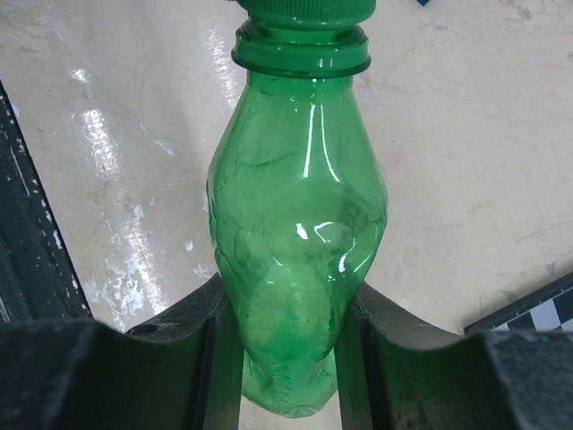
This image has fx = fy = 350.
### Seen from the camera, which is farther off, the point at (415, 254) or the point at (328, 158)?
The point at (415, 254).

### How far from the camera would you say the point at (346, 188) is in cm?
About 8.6 cm.

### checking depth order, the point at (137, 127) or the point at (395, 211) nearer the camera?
The point at (137, 127).

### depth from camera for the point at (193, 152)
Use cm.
About 35.8 cm.

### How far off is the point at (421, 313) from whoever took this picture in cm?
About 41.1 cm.

